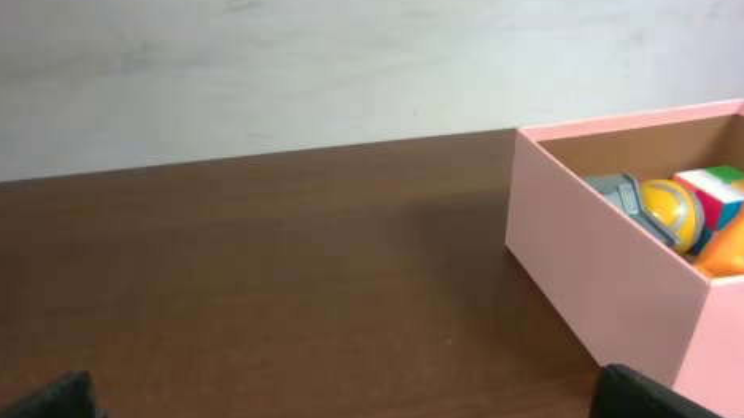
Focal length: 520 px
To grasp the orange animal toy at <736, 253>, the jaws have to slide right.
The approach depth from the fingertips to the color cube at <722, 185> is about 28 cm.
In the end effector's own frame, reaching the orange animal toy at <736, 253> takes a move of 22 cm to the right, 7 cm down and 18 cm forward.
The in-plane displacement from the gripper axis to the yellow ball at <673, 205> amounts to 23 cm to the right and 8 cm down.
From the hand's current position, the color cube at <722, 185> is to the right.
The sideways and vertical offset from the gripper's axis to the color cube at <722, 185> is 28 cm to the right and 8 cm down.
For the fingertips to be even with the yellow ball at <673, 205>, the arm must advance 26 cm.
